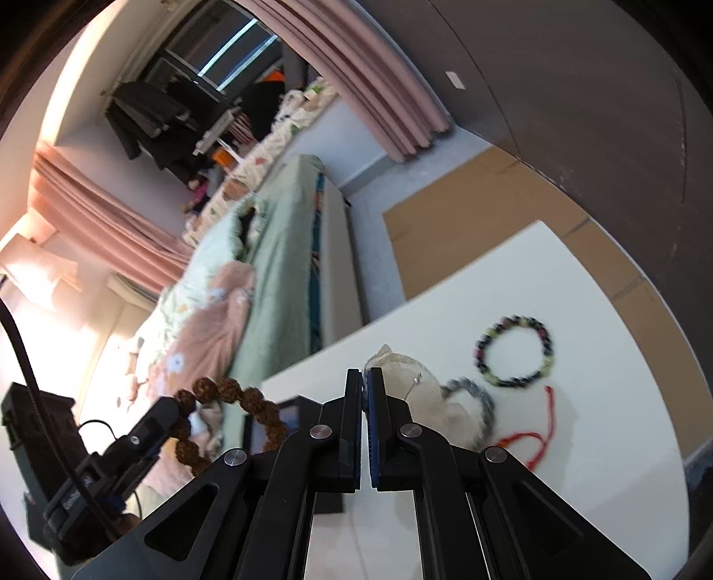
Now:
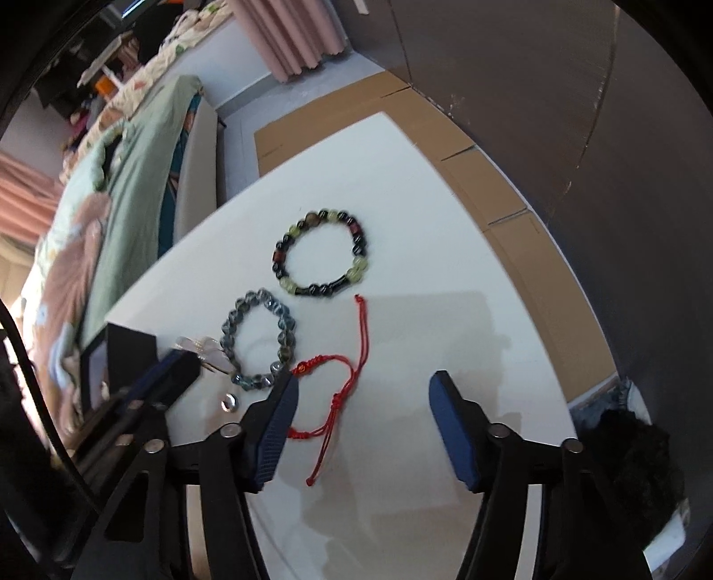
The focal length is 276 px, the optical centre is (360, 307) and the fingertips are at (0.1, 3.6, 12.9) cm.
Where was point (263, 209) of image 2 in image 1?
[455, 309]
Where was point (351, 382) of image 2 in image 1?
[542, 453]
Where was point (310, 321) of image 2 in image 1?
[507, 405]
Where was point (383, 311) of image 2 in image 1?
[566, 397]
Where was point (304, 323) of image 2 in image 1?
[502, 406]
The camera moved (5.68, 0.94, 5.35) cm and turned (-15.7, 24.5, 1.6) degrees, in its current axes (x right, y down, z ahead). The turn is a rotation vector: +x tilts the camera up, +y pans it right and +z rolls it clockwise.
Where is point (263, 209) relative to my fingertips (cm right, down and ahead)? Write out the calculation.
Same point in image 1: (455, 309)
Lens distortion: too large to triangulate
Estimated depth ~ 20.2 cm
Right of the camera ~ -7.8 cm
Down from the camera ~ -7.9 cm
From the fingertips = (right, down, depth) - fingertips = (-7.8, -7.9, 20.2) - (0.1, 3.6, 12.9) = (-7.9, -11.5, 7.3) cm
Between the fingers? no
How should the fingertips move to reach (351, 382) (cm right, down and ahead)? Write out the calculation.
Same point in image 1: (542, 453)
Lens distortion: too large to triangulate
Estimated depth ~ 14.4 cm
Right of the camera = (x - centre x) * depth / focal length = (351 - 360) * 14.4 / 276 = -0.5 cm
Down from the camera = (y - centre y) * depth / focal length = (382 - 307) * 14.4 / 276 = 3.9 cm
From the fingertips = (right, down, depth) - fingertips = (-0.5, 3.9, 14.4) - (0.1, 3.6, 12.9) = (-0.6, 0.3, 1.5) cm
Between the fingers? maybe
